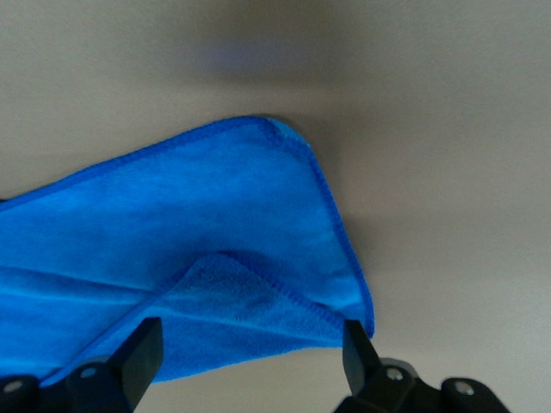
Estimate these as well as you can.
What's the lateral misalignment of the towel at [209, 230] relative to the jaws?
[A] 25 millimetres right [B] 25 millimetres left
[B] 25 millimetres left

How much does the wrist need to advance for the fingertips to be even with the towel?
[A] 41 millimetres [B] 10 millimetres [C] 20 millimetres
[C] 20 millimetres

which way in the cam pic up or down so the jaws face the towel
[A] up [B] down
[A] up

